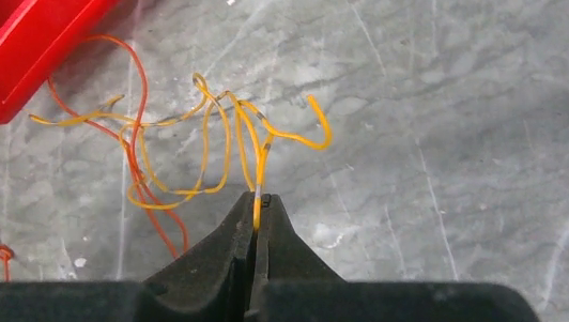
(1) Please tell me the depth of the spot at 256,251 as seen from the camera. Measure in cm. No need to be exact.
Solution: Roughly 9 centimeters
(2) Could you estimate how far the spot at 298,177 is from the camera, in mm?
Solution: Roughly 231 millimeters
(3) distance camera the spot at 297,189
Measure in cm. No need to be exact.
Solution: Roughly 23 centimeters
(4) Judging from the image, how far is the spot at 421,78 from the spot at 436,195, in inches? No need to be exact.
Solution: Roughly 2 inches
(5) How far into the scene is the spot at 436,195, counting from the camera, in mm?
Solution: Roughly 218 millimeters
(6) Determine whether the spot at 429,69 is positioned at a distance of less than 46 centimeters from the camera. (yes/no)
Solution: Yes
